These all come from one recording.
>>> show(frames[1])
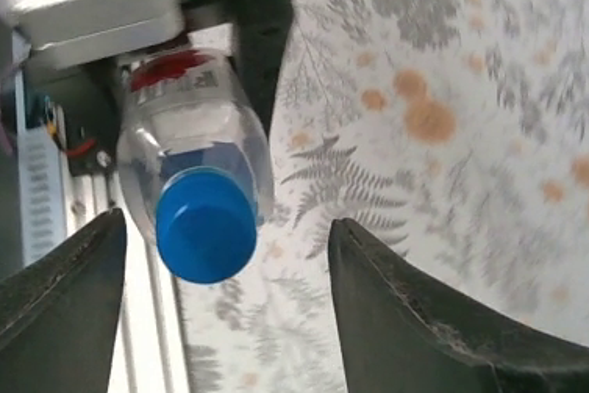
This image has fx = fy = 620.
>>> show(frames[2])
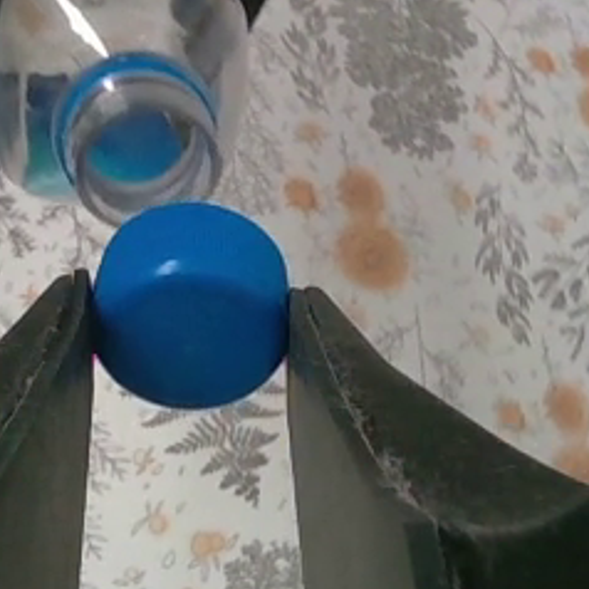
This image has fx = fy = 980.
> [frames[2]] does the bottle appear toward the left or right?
left
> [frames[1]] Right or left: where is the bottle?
left
